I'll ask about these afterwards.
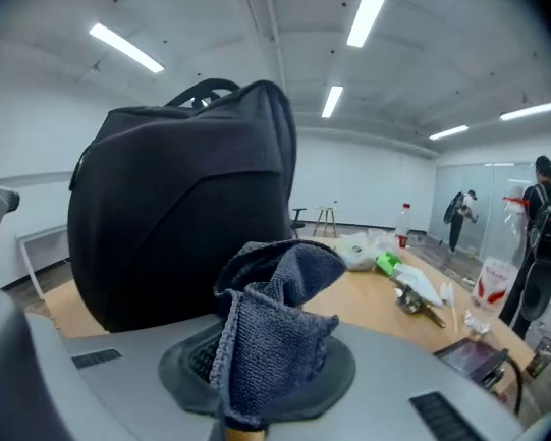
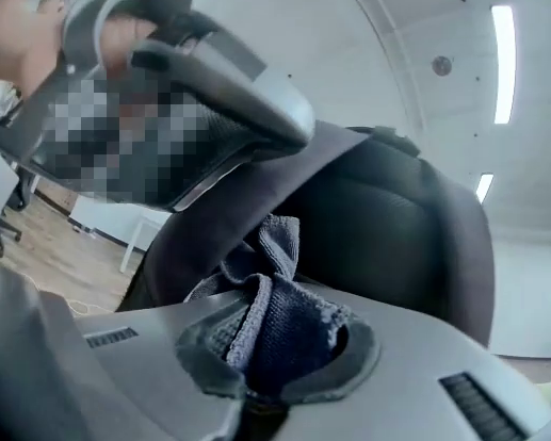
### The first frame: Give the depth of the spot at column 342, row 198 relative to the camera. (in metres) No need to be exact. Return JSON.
{"answer_m": 4.4}

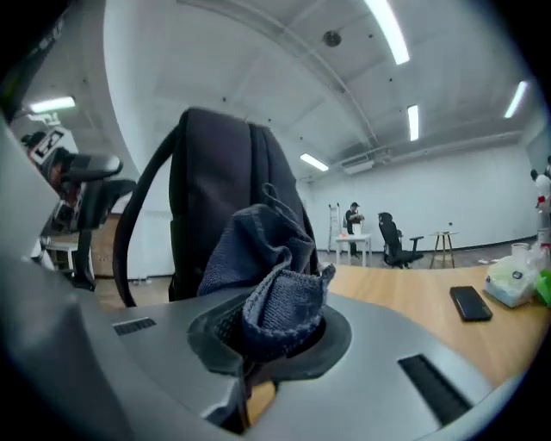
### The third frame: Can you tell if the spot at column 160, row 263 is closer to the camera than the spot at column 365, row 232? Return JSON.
{"answer": true}

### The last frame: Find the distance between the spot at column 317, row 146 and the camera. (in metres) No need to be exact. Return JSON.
{"answer_m": 3.4}

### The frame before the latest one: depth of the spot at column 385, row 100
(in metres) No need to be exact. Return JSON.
{"answer_m": 1.7}

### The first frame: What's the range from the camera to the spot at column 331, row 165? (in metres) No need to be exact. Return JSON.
{"answer_m": 4.3}

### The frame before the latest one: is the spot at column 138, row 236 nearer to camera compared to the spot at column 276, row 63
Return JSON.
{"answer": false}

